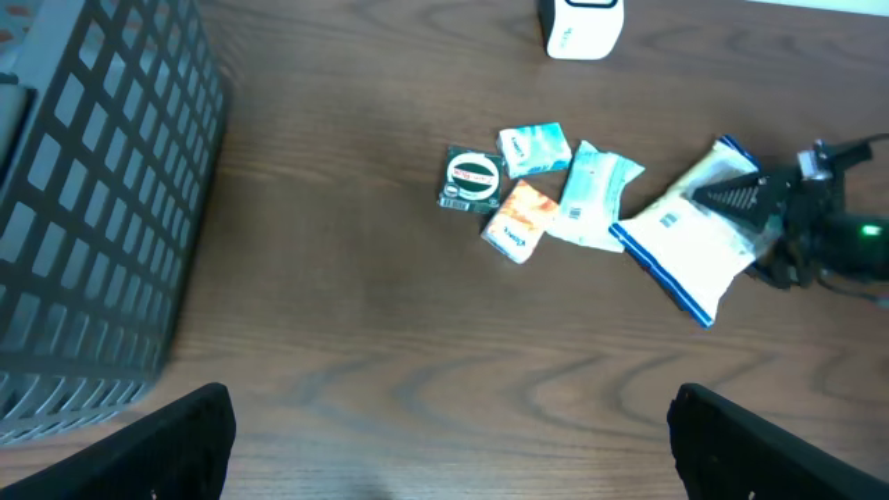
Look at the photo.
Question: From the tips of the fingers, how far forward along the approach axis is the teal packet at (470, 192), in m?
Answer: 0.382

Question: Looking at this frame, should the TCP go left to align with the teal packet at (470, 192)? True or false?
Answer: False

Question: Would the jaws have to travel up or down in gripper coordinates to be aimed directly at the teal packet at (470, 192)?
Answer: down

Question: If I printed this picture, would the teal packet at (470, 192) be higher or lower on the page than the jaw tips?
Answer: Higher

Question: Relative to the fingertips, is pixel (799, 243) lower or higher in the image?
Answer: Higher

